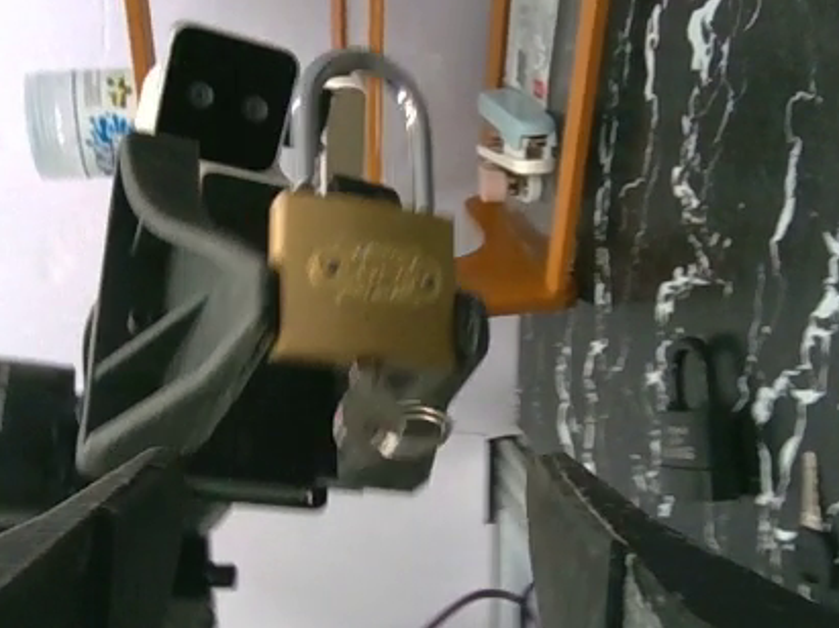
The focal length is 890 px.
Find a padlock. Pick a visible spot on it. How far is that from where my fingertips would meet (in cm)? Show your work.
Where the fingertips would meet: pixel (350, 468), depth: about 14.9 cm
Padlock: pixel (362, 251), depth: about 16.6 cm
Forward = object depth - fingertip depth = 16.6 - 14.9 = 1.7 cm
Right of the fingertips: about 0.1 cm
Down from the fingertips: about -3.9 cm
Total distance = sqrt(forward^2 + right^2 + down^2) = sqrt(1.7^2 + 0.1^2 + (-3.9)^2) = 4.3 cm
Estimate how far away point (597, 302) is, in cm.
62.2
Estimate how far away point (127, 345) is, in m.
0.215
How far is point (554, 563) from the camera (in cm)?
12.6
